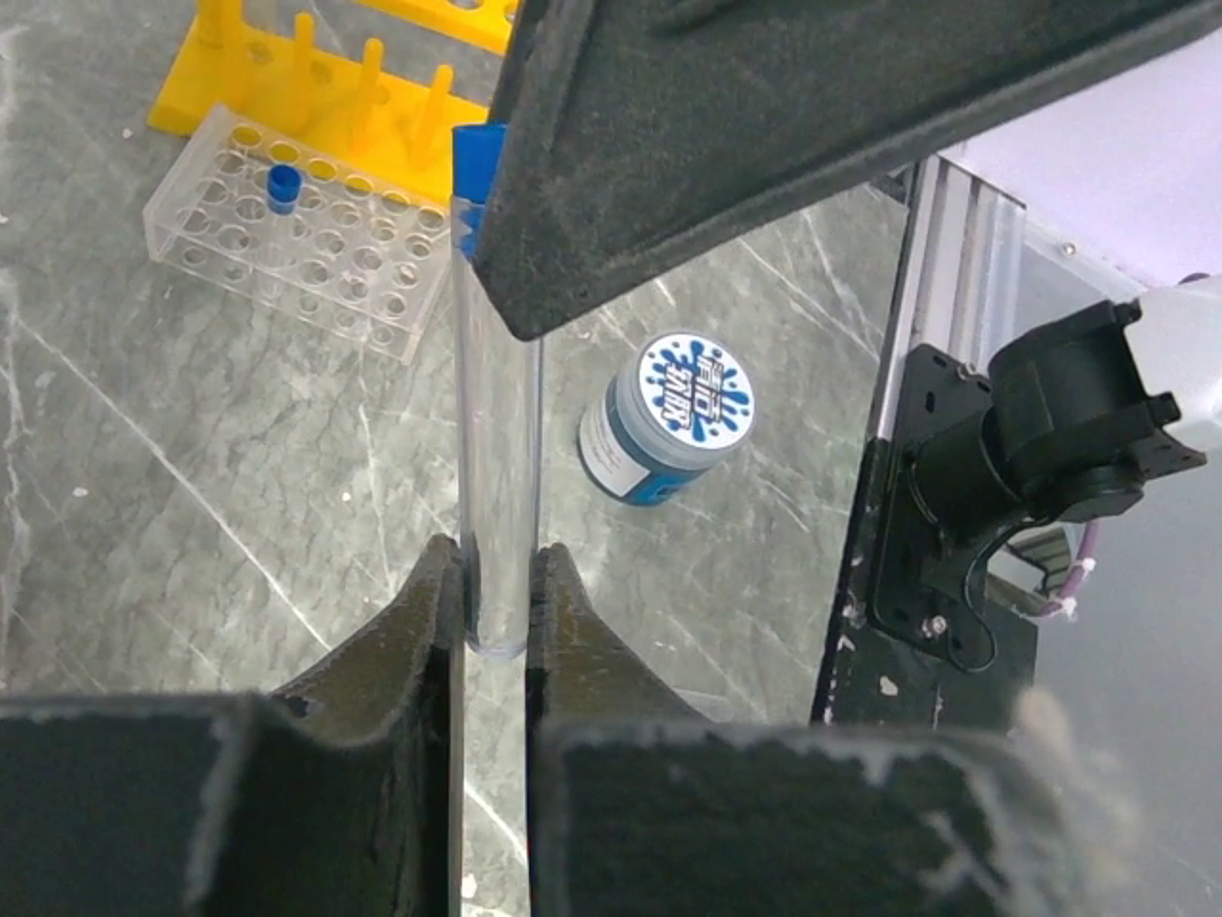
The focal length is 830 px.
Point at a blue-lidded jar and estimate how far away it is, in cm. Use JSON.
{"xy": [667, 421], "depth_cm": 36.2}
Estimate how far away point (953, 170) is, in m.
0.62
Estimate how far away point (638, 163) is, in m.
0.09
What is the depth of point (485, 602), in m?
0.11
